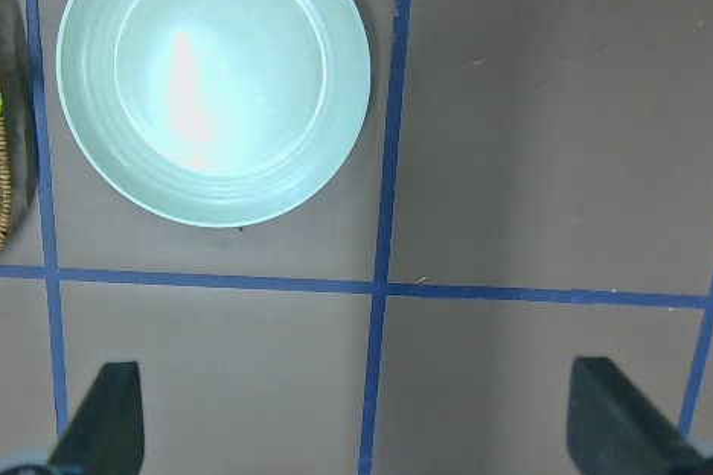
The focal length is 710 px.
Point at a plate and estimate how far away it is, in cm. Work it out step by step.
Position in the image: (215, 43)
Edges: (57, 67), (369, 67)
Apparent size = 369 − 57 = 312 px
Physical size ≈ 19.5 cm
Depth = focal length × physical size / apparent size = 710 × 19.5 / 312 = 44.4 cm
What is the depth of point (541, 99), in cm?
46.7
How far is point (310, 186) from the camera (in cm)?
46.6
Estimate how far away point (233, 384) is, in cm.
54.1
